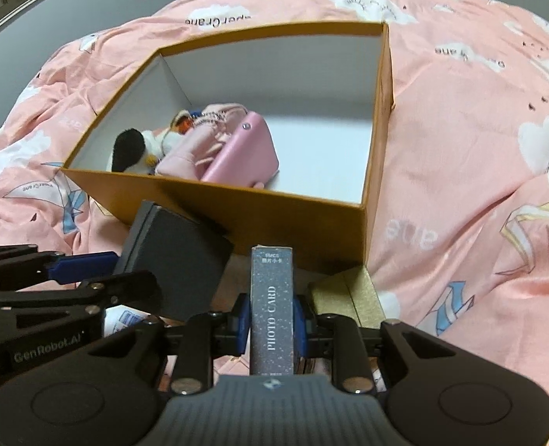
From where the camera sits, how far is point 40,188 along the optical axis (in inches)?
11.03

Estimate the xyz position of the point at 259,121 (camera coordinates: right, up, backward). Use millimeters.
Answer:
(-13, 89, -245)

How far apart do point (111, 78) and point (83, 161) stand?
0.808 ft

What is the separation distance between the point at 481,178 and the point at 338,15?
0.493 metres

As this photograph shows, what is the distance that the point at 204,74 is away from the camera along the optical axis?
0.346 metres

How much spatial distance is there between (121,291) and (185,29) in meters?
0.563

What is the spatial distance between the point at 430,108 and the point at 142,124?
13.66 inches

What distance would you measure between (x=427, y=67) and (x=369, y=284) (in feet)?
1.068

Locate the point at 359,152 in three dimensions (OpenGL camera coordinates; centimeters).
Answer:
(8.8, 7.3, -28.8)

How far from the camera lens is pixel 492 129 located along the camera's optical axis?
23.4cm

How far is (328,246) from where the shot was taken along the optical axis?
18.7 cm

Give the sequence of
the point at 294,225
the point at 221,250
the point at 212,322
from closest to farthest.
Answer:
the point at 212,322
the point at 294,225
the point at 221,250

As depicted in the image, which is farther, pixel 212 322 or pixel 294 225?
pixel 294 225

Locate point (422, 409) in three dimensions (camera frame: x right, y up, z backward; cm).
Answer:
(3.0, -3.7, -4.4)

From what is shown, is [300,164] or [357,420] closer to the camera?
[357,420]

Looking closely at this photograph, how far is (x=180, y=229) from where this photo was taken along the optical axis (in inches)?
7.50

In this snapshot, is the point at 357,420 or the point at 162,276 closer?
the point at 357,420

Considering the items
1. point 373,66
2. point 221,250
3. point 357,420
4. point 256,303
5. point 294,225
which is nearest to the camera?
point 357,420

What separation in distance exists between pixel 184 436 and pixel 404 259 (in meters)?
0.221

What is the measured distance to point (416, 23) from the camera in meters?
0.506

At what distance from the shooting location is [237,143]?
0.236 meters

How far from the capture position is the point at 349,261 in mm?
198

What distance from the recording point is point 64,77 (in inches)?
16.53
